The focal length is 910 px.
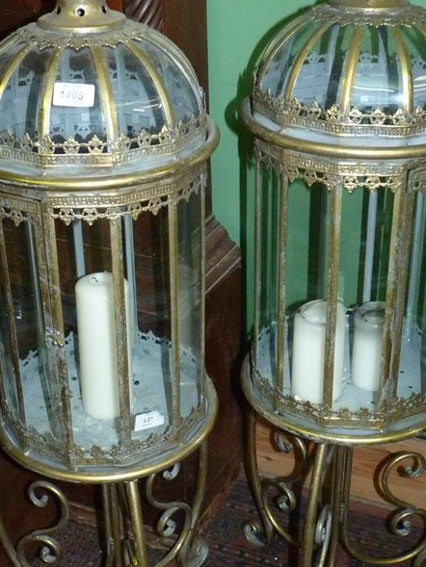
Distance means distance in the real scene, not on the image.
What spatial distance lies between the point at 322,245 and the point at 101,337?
0.39 meters

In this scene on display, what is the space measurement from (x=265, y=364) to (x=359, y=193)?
1.02ft

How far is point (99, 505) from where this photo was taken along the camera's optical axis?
6.11 ft

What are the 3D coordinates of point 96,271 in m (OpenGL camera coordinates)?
(-0.18, 0.02, -1.40)

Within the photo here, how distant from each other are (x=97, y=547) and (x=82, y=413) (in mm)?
631

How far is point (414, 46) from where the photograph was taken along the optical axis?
3.99ft

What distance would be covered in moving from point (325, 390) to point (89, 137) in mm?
494

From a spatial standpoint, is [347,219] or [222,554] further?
[222,554]

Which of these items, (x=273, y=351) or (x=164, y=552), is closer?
(x=273, y=351)

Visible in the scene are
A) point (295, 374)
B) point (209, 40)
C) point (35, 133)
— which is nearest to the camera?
point (35, 133)

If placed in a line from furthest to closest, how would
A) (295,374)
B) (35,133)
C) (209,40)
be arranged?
1. (209,40)
2. (295,374)
3. (35,133)

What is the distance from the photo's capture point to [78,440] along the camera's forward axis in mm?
1281

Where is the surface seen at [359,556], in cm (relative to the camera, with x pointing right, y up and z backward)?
(27, -50, -168)

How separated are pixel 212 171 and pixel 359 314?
1.64 ft

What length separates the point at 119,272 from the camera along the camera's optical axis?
3.76ft

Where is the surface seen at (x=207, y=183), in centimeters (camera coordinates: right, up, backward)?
(-1, 19, -175)

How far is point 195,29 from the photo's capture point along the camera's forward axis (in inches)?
61.9

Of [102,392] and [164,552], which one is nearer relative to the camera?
[102,392]

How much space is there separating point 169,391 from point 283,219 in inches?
12.0

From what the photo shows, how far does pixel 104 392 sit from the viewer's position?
130 centimetres

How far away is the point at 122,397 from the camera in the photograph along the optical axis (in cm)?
122

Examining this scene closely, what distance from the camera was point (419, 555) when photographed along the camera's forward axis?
5.57 ft

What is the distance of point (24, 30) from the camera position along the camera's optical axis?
117cm
